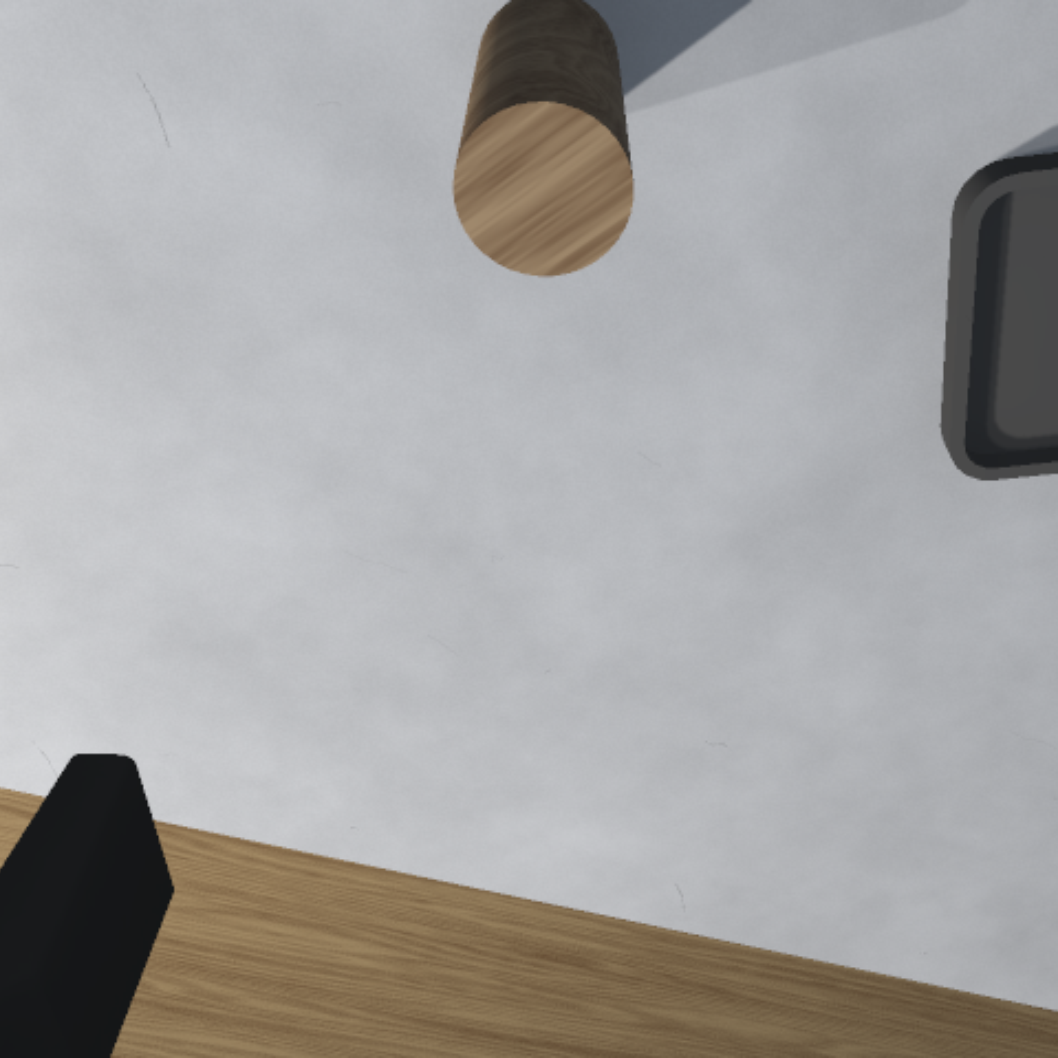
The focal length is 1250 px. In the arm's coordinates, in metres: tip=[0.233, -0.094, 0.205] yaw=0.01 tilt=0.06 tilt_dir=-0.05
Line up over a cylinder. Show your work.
Cylinder: at (545, 139)
Where the gripper would land: (592, 181)
Offset right in the image ≈ -0.008 m
Offset up in the image ≈ 0.007 m
Image right, in the arm's axes = (cos(yaw), sin(yaw)) = (cos(0.01), sin(0.01)) = (1.000, 0.010)
Image up, in the arm's axes = (-sin(yaw), cos(yaw)) = (-0.010, 1.000)
Move = offset right × image right + offset up × image up = -0.008 × (1.000, 0.010) + 0.007 × (-0.010, 1.000) = (-0.008, 0.007) m
Goal = tip + move = (0.233, -0.094) + (-0.008, 0.007) = (0.225, -0.087) m
Distance to move = √((-0.008)² + 0.007²) = 0.011 m
Already lined up (within 0.02 m)? 0.011 < 0.02, so yes
